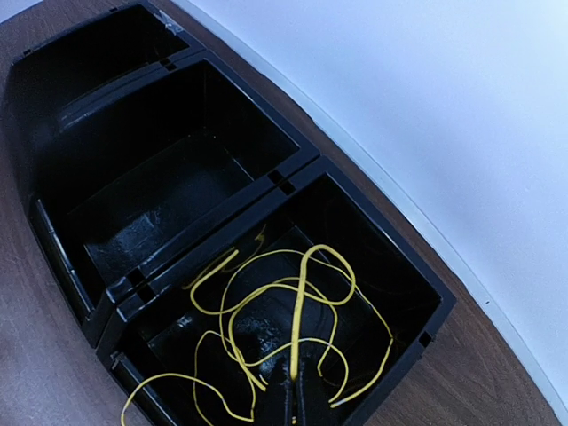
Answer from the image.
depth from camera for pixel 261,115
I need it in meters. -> I'd say 0.184 m.
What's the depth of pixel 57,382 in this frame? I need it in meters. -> Around 0.148 m.
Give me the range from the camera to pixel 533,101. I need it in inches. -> About 5.9 in from the camera.
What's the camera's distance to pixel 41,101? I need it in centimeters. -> It's about 21.0 cm away.
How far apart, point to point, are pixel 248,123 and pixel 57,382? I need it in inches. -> Just about 9.3 in.
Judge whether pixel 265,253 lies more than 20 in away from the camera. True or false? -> False
